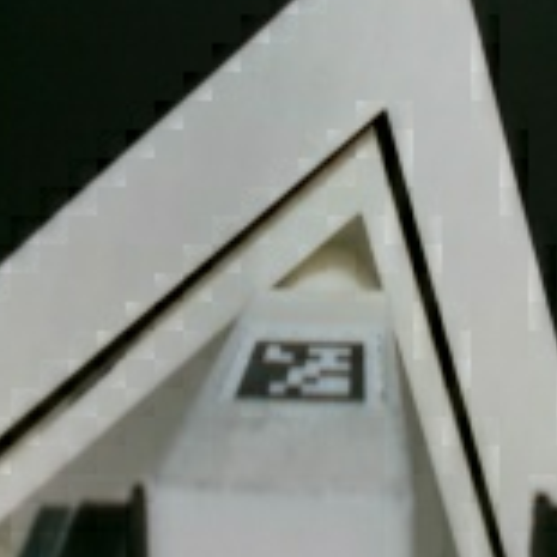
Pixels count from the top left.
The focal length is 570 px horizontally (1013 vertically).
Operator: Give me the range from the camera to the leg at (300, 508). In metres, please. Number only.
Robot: 0.062
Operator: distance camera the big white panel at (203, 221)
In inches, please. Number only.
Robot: 4.8
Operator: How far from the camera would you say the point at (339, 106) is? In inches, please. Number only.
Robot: 4.5
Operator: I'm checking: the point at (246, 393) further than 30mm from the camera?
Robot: yes
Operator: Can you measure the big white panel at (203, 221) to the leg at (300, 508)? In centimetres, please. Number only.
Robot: 6.5
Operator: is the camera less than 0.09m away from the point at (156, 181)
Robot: no
